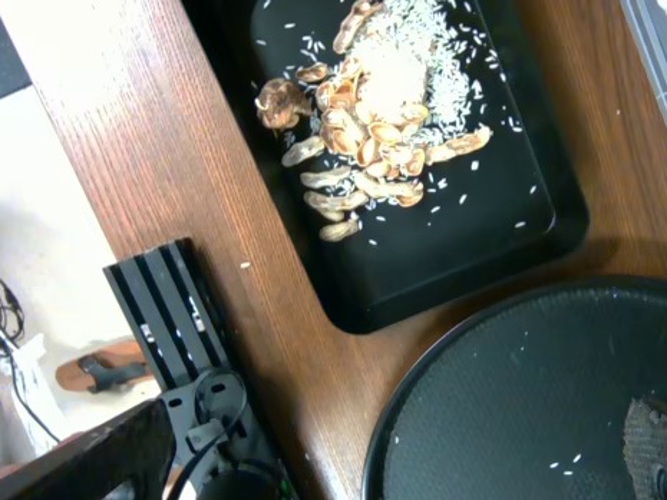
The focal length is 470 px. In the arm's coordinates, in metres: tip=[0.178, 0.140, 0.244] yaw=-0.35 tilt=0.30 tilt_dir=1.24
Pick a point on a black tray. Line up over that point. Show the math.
Black tray: pixel (380, 281)
Where the gripper would land: (404, 252)
Error right in the image ≈ -0.017 m
Error up in the image ≈ -0.022 m
Image right, in the arm's axes = (cos(yaw), sin(yaw)) = (cos(-0.35), sin(-0.35)) = (0.939, -0.343)
Image up, in the arm's axes = (-sin(yaw), cos(yaw)) = (0.343, 0.939)
Move = error right · image right + error up · image up = -0.017 · (0.939, -0.343) + (-0.022) · (0.343, 0.939) = (-0.024, -0.015) m
Target = tip + move = (0.178, 0.140) + (-0.024, -0.015) = (0.154, 0.125) m
Length of the move = √((-0.024)² + (-0.015)²) = 0.028 m
Lined up to begin with (within 0.02 m)? 0.028 ≥ 0.02, so no
